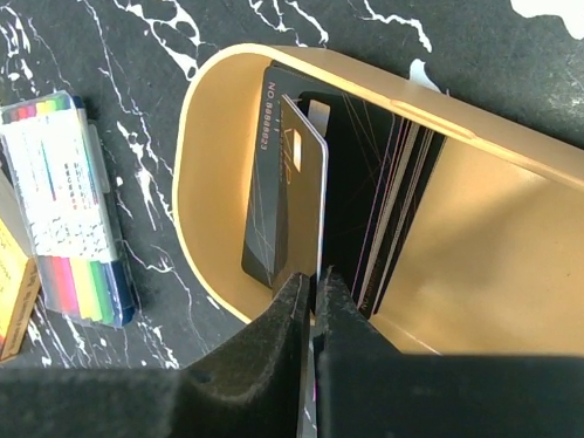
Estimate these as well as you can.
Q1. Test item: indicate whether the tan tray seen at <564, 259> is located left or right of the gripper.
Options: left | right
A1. right

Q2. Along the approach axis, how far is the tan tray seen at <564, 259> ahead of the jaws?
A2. 0.4 inches.

